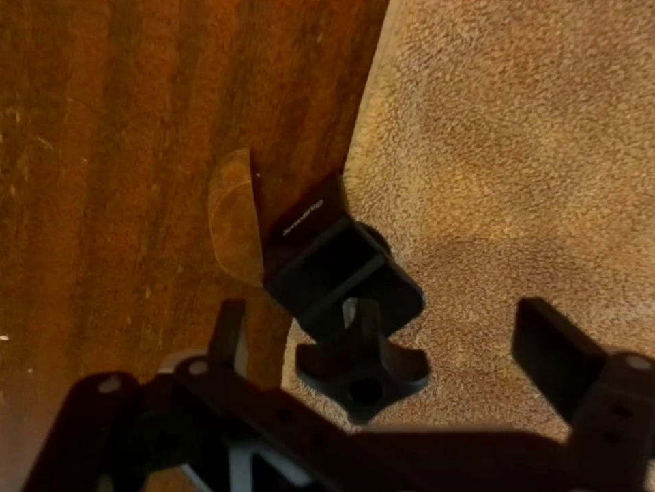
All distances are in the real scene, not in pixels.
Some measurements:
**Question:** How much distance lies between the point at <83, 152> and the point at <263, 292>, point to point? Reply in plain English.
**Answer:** approx 11.6 centimeters

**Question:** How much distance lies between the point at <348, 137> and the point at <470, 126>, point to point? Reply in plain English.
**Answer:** approx 5.5 centimeters

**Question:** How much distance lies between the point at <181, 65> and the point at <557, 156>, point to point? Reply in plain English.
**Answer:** approx 17.7 centimeters

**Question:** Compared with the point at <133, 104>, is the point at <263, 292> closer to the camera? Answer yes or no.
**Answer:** No

